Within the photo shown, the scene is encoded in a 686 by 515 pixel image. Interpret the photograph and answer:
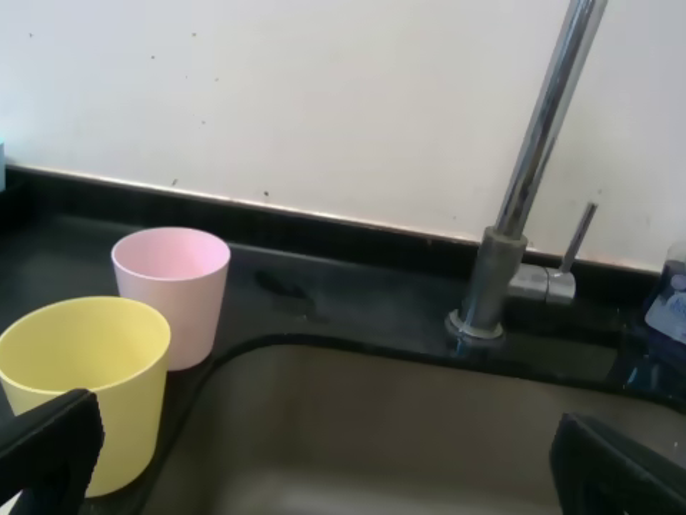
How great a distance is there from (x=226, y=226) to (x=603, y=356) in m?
0.388

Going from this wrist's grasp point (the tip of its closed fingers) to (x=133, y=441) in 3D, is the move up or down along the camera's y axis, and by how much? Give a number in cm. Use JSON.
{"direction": "down", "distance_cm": 5.8}

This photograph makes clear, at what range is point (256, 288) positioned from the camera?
439mm

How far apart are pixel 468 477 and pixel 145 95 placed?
0.445 metres

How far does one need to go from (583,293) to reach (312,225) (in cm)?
30.4

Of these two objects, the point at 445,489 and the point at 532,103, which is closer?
the point at 445,489

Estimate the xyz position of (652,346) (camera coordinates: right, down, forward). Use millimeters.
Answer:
(294, 85, 452)

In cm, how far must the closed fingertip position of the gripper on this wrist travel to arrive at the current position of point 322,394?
28.1

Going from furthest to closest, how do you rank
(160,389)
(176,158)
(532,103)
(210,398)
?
1. (176,158)
2. (532,103)
3. (210,398)
4. (160,389)

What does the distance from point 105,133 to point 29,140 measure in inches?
3.37

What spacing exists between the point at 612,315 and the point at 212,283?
1.377 ft

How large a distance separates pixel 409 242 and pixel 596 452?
0.417 meters

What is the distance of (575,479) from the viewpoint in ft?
0.297

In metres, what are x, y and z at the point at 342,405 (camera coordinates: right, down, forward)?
(-0.001, 0.116, 0.365)

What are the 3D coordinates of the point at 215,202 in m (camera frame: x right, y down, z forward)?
(-0.135, -0.058, 0.488)

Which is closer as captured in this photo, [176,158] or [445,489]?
[445,489]

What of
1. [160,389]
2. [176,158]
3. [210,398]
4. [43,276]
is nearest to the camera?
[160,389]

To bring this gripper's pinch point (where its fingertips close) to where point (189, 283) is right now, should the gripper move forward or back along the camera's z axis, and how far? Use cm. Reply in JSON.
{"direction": "forward", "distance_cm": 19.4}

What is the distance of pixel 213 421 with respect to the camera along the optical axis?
1.050ft

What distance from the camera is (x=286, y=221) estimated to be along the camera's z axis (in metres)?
0.492

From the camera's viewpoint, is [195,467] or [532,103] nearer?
[195,467]

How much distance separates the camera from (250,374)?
0.350 meters

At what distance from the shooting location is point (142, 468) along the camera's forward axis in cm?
25.2

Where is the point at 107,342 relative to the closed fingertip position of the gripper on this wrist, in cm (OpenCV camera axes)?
(-13.2, 1.3, 16.5)

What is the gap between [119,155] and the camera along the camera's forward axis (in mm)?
483

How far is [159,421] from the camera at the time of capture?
26.1 cm

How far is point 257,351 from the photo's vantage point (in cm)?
36.5
